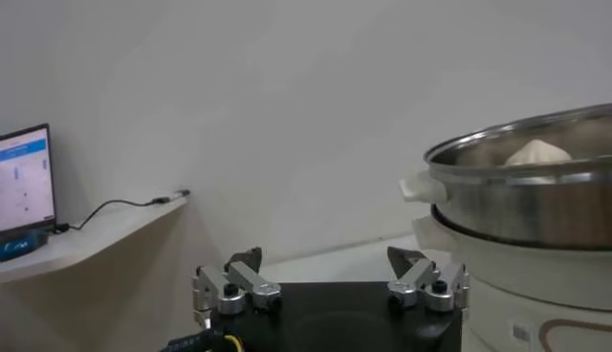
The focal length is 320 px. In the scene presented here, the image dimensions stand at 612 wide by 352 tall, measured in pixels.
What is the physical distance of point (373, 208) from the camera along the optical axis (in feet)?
2.346

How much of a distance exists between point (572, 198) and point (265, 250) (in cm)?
62.4

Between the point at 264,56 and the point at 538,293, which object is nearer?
the point at 538,293

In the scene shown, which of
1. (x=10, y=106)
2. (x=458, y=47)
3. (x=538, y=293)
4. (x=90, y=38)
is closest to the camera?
(x=538, y=293)

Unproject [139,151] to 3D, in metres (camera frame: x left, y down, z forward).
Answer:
(0.397, -0.064, 0.730)

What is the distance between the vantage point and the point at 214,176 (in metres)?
0.726

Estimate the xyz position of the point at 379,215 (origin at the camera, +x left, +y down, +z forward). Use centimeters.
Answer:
(-16.0, 8.4, 71.8)

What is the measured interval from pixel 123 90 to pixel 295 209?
1.559 ft

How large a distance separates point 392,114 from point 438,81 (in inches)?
4.39

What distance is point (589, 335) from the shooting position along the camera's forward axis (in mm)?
255

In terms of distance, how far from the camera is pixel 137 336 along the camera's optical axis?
836mm

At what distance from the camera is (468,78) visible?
0.636 m

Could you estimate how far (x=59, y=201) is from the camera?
77.4 cm

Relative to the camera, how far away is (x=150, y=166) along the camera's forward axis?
73.5 cm

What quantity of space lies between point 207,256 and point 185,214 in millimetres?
117

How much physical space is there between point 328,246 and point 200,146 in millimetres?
375

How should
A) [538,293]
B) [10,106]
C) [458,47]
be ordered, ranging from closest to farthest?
[538,293] < [458,47] < [10,106]

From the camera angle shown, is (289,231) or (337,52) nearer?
(337,52)

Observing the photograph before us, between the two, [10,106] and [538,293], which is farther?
[10,106]

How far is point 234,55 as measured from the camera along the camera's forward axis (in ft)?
2.197

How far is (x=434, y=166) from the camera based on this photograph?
1.122 feet

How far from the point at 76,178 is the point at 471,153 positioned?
860 millimetres

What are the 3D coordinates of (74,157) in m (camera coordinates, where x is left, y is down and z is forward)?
(0.566, -0.052, 0.749)
